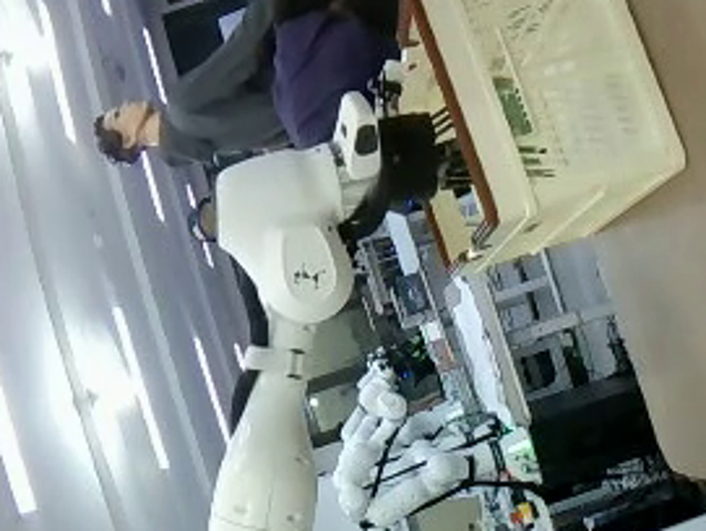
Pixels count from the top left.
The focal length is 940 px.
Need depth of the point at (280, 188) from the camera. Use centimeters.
Estimated at 94.1 cm.
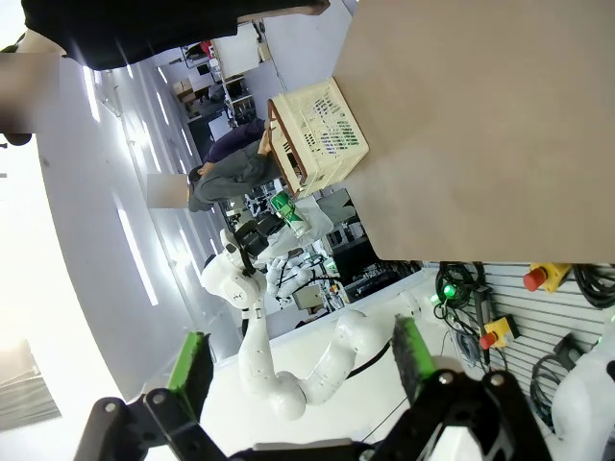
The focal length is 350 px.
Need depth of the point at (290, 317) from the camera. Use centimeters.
Estimated at 567.5 cm.
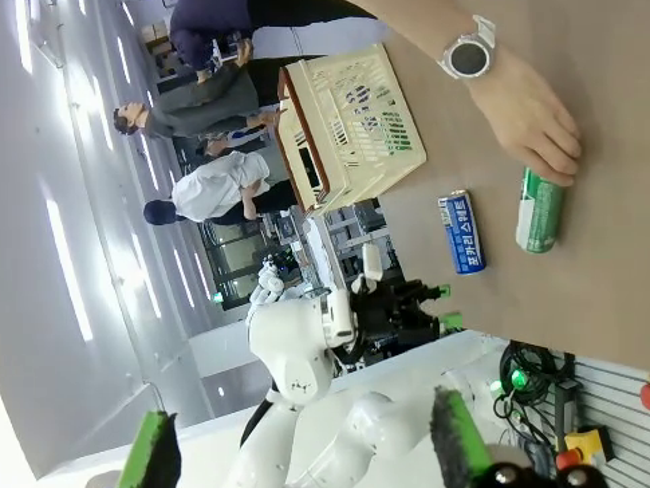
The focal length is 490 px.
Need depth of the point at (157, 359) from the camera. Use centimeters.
Estimated at 435.4 cm.
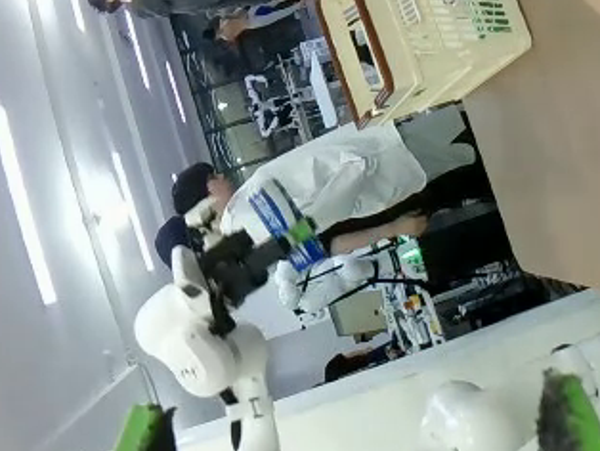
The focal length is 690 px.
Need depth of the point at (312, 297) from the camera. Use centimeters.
Estimated at 348.7 cm.
